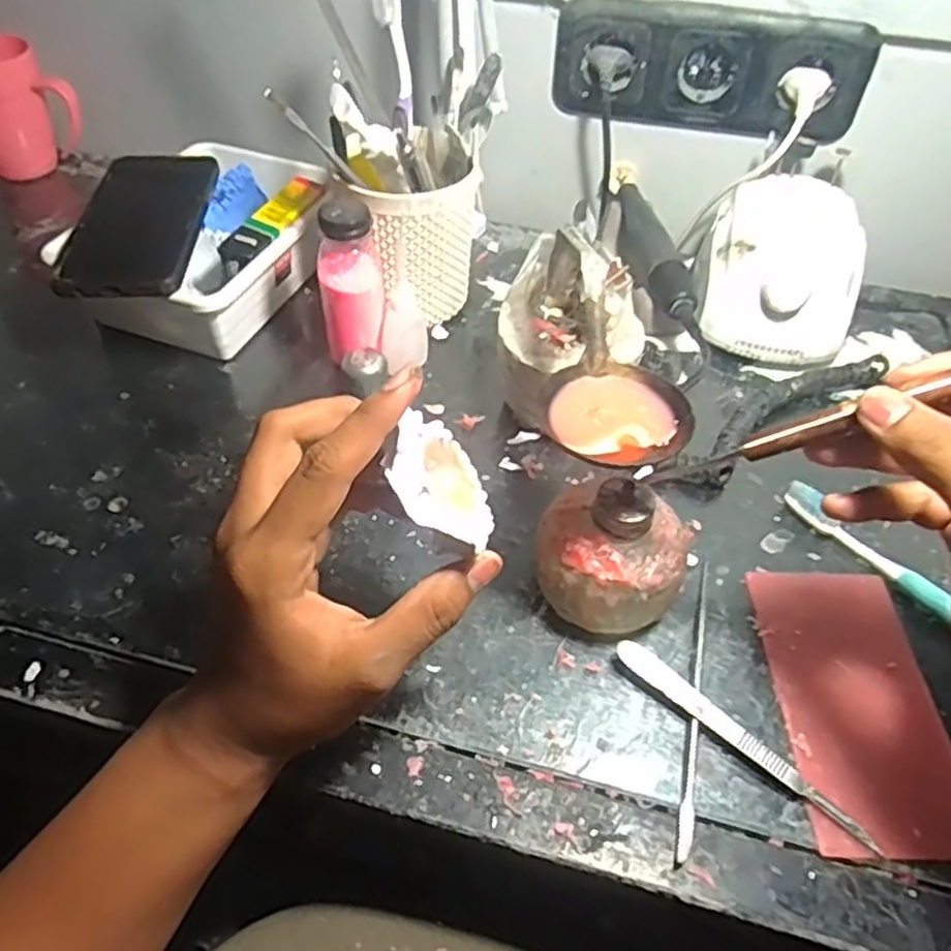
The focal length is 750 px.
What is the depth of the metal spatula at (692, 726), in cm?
36.5
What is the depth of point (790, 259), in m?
0.503
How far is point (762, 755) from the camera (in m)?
0.344
